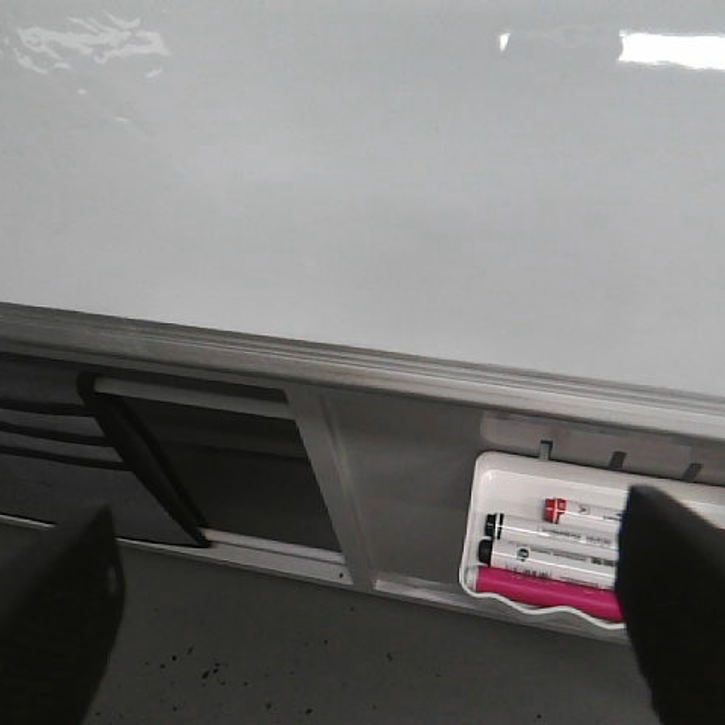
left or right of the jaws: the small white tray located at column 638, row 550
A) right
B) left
A
